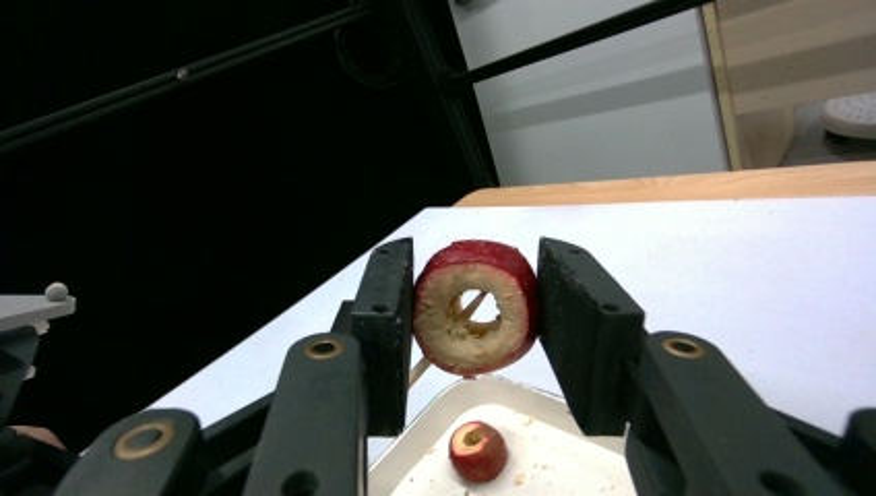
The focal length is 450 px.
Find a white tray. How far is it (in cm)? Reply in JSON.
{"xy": [565, 461], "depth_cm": 21.5}
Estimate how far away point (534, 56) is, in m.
1.224
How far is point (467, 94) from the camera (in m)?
1.501
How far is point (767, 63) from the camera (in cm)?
119.9
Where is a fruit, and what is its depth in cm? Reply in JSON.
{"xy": [470, 346], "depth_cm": 8.6}
